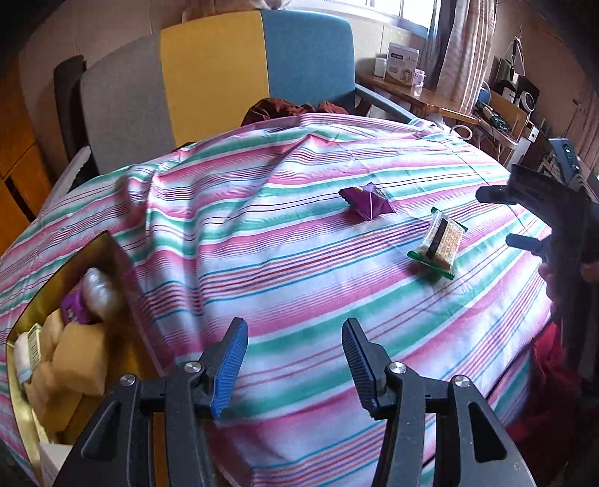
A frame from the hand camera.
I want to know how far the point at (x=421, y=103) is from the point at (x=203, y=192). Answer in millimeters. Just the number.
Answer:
902
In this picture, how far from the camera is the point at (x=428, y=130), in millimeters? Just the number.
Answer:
535
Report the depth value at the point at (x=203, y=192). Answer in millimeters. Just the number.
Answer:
292
